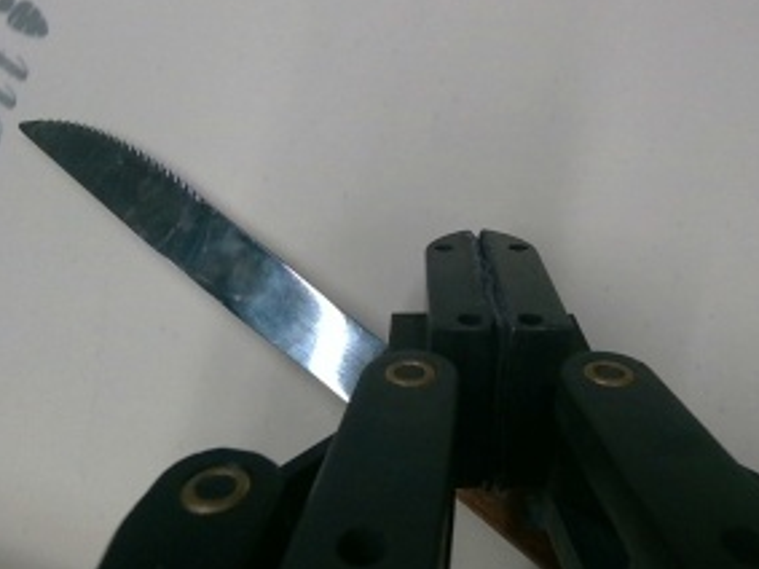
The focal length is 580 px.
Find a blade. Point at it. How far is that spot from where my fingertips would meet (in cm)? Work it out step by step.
Where the fingertips would meet: pixel (489, 316), depth ≈ 11.2 cm
Blade: pixel (189, 232), depth ≈ 12.7 cm
Ahead = object depth - fingertip depth = 12.7 - 11.2 = 1.5 cm
Right of the fingertips ≈ -6.4 cm
Down from the fingertips ≈ -1.8 cm
Total distance = √(ahead² + right² + down²) = √(1.5² + (-6.4)² + (-1.8)²) = 6.8 cm
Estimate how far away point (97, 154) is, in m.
0.14
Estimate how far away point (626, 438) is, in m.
0.07
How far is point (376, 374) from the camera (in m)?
0.08
